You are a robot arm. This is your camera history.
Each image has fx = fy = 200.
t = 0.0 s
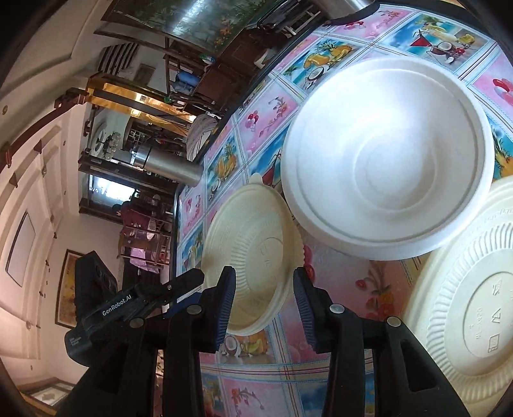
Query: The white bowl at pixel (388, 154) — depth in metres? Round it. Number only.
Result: 0.13
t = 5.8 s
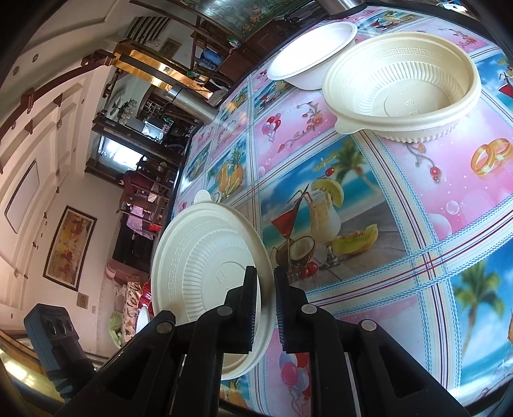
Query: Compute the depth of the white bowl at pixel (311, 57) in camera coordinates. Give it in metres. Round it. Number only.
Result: 0.22
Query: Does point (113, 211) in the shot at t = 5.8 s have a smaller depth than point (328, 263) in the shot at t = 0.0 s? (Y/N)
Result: N.
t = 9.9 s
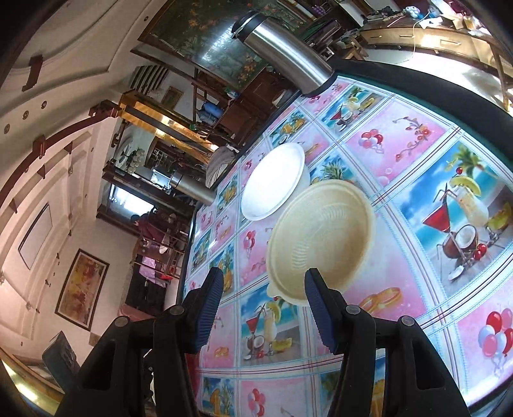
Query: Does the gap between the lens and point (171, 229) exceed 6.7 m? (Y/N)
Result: N.
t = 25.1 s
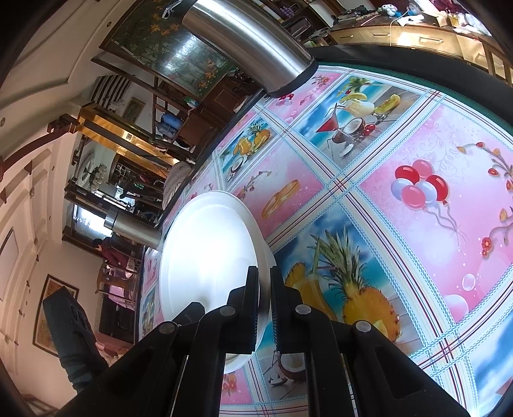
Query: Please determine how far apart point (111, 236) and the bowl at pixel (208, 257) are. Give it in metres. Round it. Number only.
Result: 3.40
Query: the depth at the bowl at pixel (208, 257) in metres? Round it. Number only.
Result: 0.20
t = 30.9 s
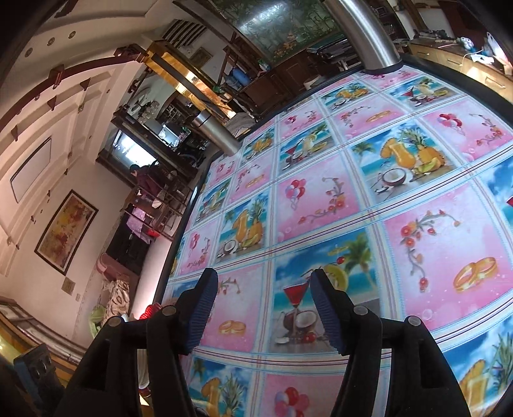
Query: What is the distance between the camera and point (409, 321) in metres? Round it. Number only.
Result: 0.06
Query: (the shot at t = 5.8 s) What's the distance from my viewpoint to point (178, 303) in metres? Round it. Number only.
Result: 0.18
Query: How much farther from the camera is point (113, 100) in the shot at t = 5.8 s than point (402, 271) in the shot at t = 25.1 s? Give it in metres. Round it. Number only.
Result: 3.16
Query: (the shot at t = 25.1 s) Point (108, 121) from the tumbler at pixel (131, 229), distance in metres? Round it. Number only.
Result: 3.09
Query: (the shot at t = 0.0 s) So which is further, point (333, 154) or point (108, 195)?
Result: point (108, 195)
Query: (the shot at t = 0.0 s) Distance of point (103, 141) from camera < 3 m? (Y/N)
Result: N.
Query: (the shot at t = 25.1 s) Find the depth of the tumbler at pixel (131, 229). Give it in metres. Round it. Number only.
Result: 0.49
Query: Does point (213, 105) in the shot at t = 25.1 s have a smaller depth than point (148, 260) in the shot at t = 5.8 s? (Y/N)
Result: Y.
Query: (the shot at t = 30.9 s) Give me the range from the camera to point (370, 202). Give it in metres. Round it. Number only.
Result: 0.21
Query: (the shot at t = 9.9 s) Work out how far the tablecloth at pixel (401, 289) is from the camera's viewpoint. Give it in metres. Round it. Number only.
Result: 0.14
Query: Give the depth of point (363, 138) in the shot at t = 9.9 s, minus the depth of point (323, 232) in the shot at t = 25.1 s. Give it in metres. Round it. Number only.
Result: 0.11
